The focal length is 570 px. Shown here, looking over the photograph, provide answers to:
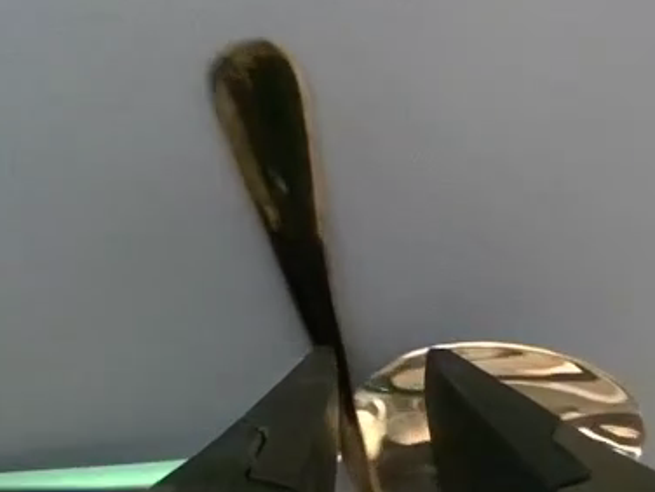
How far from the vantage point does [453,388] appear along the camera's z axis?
0.086 m

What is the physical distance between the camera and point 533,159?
114 mm

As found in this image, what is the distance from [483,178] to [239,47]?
5.4 cm

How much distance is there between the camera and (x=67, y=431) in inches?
4.96

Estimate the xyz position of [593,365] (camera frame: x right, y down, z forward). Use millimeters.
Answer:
(60, 27, 124)

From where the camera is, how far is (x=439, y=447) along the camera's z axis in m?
0.093

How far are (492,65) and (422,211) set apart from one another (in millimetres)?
31

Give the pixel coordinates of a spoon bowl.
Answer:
(537, 391)

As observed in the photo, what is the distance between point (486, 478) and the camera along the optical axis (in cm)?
7.3

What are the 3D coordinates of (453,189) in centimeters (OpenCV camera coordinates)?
(2.6, -1.1, 11.4)

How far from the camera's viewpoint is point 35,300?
0.118 meters

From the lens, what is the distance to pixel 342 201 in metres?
0.114

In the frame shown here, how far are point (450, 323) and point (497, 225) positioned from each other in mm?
23

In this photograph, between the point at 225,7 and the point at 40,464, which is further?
the point at 40,464

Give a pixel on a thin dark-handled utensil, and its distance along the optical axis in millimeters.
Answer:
[277, 170], 112 millimeters

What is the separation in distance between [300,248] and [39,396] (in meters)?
0.067

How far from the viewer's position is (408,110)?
0.363ft

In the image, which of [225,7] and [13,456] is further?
[13,456]
